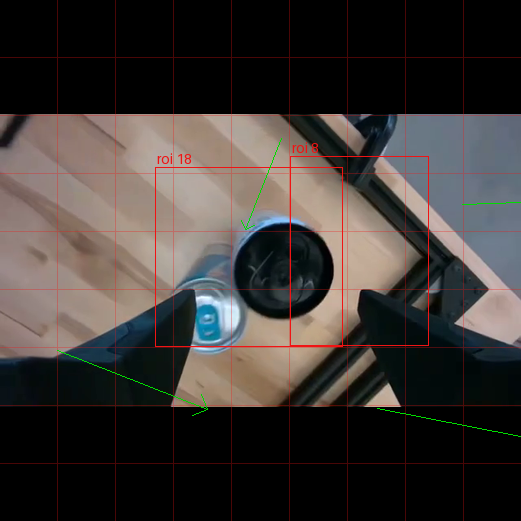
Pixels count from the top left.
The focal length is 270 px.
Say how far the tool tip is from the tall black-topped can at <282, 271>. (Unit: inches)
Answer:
1.4 inches
